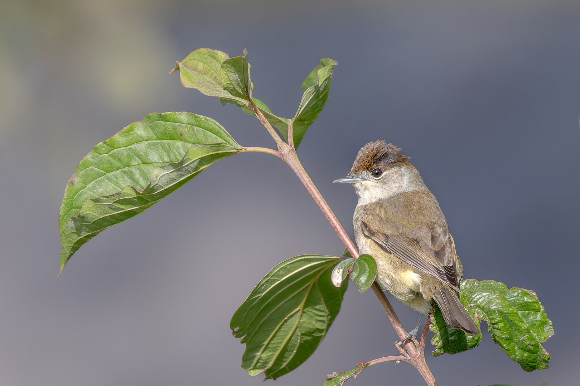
Question: Guess how far the bird perched on stem is from the lens. I need it in mm. Roughly is fine.
Answer: 325 millimeters

Question: Is the width of the bird perched on stem above 100 millimeters?
Answer: No

